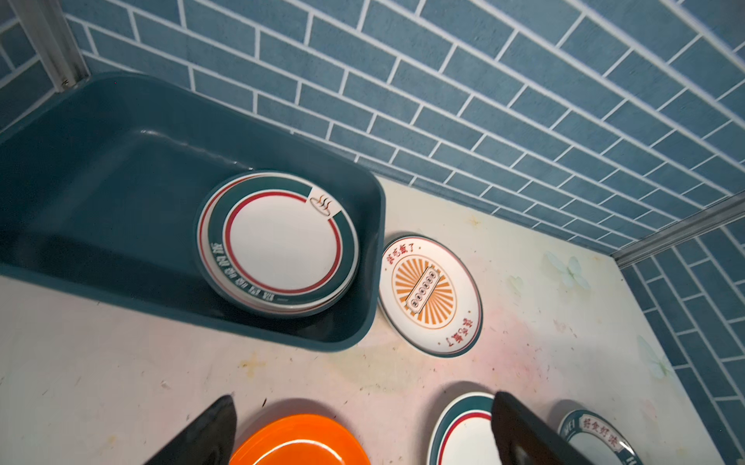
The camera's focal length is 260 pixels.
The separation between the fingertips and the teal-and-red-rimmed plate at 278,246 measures 25.5 cm.
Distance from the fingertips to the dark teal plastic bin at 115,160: 40.5 cm.
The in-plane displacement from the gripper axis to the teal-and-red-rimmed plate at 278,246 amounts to 10.0 cm to the left and 4.8 cm down.
